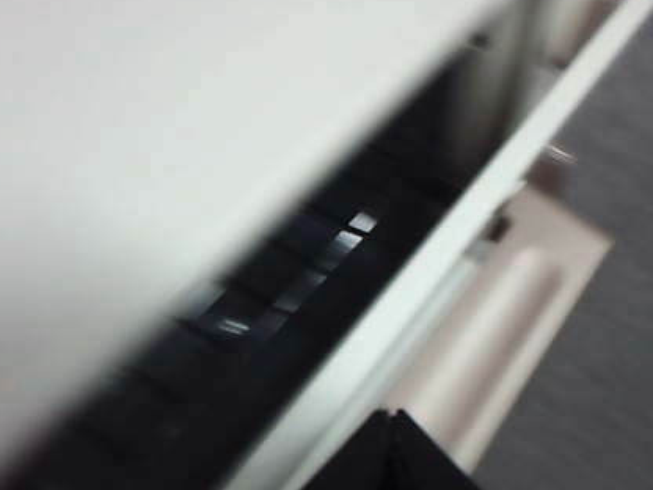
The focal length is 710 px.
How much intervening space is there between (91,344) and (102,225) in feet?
0.086

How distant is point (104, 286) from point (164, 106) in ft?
0.157

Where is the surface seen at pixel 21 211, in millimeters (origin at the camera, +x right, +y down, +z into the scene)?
(-59, -6, 145)

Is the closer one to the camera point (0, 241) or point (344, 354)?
point (0, 241)

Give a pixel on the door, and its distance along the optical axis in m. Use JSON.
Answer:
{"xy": [416, 292], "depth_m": 0.197}

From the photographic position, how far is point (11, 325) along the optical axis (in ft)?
0.427

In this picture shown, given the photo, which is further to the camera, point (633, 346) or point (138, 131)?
point (633, 346)

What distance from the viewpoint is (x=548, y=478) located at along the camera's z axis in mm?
304

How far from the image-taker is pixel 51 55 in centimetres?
17.2

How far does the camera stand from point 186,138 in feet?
0.518

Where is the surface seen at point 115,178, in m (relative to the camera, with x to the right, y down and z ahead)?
(-0.043, -0.013, 0.151)

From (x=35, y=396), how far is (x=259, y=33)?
3.92 inches

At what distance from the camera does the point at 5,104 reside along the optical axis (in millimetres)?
162

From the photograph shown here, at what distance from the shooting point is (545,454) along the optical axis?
0.310 meters

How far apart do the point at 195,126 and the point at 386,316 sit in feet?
0.233

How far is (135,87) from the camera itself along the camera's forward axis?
16.7cm

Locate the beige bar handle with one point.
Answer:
(503, 329)

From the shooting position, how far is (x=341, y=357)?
0.612 ft

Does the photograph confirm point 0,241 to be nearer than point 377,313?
Yes
